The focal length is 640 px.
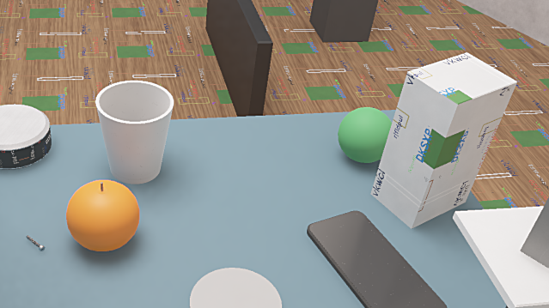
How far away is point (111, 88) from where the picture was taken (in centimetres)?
68.1

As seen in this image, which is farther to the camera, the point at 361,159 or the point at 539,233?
the point at 361,159

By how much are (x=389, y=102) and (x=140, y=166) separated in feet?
5.545

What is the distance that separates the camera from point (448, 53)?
261.8 centimetres

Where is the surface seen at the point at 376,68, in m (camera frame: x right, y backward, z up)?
(0.387, -2.450, 0.326)

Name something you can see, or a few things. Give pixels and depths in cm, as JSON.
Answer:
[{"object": "cup", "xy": [134, 139], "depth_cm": 64.9}, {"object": "coaster", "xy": [235, 305], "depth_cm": 58.2}, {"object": "phone", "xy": [376, 273], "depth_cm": 63.2}, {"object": "ball", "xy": [364, 134], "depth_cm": 73.9}]

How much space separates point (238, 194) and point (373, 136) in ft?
0.554

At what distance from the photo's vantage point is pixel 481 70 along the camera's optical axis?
658 mm

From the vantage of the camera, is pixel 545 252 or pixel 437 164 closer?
pixel 545 252

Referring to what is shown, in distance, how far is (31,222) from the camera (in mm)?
632

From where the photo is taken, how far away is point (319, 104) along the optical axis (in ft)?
7.219

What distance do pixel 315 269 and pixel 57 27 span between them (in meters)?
2.053

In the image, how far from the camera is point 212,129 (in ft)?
2.613

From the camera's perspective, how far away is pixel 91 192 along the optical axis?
587mm

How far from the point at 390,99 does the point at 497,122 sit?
162.2 cm

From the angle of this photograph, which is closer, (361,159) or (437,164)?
(437,164)

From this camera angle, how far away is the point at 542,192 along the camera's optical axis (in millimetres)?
1972

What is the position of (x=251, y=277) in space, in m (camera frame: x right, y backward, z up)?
(-0.022, -0.611, -0.119)
